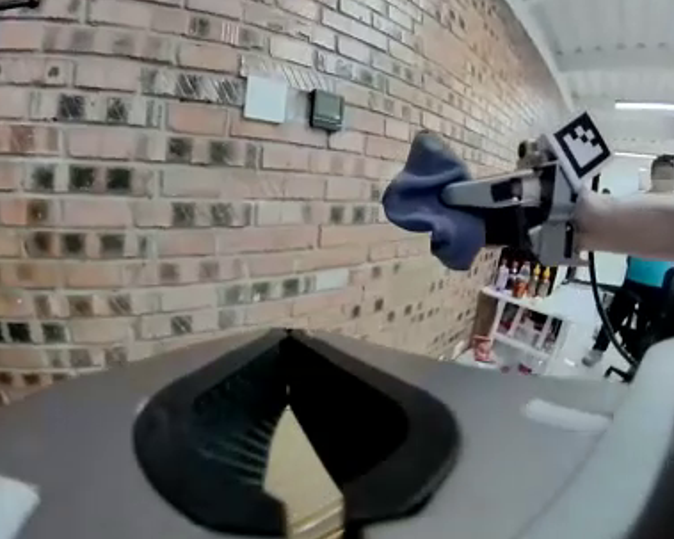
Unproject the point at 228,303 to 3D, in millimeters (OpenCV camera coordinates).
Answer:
(-232, 81, 565)

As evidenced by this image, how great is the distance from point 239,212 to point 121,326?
0.33 m

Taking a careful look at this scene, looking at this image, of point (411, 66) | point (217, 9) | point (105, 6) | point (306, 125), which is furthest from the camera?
point (411, 66)

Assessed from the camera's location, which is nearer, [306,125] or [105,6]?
[105,6]

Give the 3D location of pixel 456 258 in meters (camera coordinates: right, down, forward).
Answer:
(0.124, -0.008, 0.283)

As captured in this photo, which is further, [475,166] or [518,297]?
[518,297]

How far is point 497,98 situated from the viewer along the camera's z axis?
1.11 m

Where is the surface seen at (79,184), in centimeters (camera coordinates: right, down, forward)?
(-42.0, -11.9, 30.1)

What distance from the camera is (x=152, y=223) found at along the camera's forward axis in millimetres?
406

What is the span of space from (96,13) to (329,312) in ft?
2.83

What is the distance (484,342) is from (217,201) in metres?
1.50

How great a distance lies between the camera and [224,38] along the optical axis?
35.2 centimetres

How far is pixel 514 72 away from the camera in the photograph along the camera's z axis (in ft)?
4.04

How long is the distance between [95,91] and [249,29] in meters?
0.32

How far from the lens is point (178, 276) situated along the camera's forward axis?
474mm

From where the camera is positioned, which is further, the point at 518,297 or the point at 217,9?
the point at 518,297

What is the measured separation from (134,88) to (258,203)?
329 mm

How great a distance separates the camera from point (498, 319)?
1.48 meters

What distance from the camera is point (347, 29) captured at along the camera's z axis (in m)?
0.50

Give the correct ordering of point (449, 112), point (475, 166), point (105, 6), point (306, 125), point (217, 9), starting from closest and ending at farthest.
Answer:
point (105, 6)
point (217, 9)
point (306, 125)
point (449, 112)
point (475, 166)

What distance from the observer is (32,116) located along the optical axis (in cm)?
20.8

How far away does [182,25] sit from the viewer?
0.970 ft

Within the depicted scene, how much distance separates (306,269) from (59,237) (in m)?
0.53
